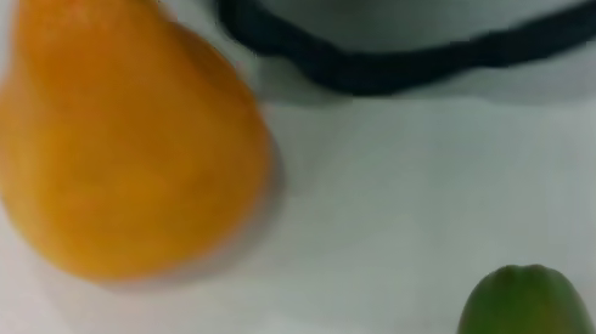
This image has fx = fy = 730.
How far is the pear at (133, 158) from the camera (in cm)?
19.6
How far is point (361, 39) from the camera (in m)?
0.267
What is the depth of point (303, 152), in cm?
25.1
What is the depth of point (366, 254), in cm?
24.1
